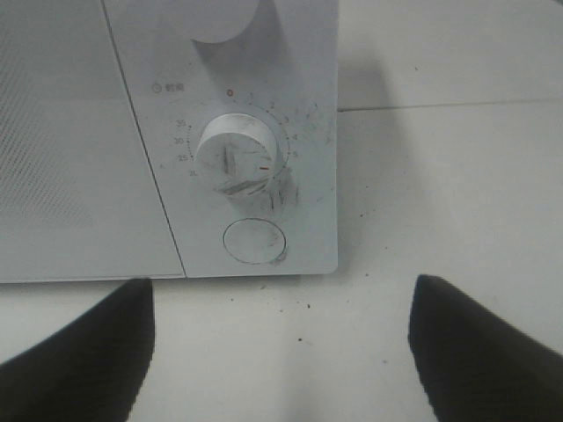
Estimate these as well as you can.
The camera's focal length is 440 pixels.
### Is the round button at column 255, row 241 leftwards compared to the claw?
Yes

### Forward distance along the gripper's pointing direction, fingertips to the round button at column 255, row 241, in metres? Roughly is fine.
The round button at column 255, row 241 is 0.12 m ahead.

